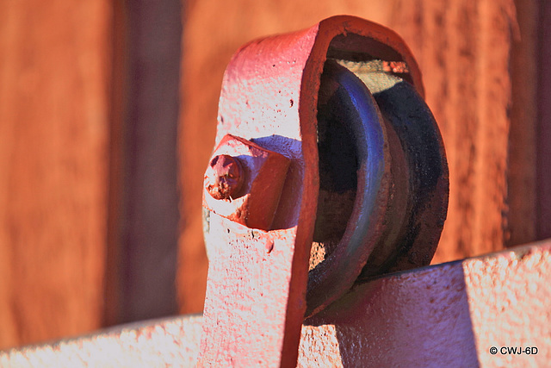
What width must the gripper clear to close on the bolt?
Answer:
~12 mm.
What's the depth of the bolt in this frame?
Answer:
~238 mm.
